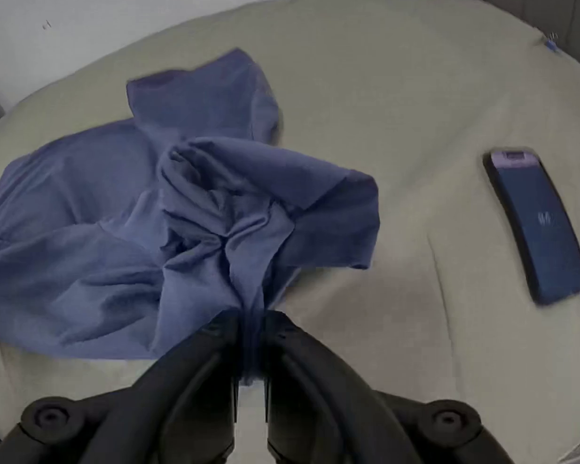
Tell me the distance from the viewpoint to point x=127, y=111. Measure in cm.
34.9 centimeters
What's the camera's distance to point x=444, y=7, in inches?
16.7 inches
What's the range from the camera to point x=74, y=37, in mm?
655 millimeters
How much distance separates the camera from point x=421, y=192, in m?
0.202 meters
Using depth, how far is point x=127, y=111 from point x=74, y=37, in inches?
36.6 inches
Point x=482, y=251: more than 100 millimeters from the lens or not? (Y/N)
Y
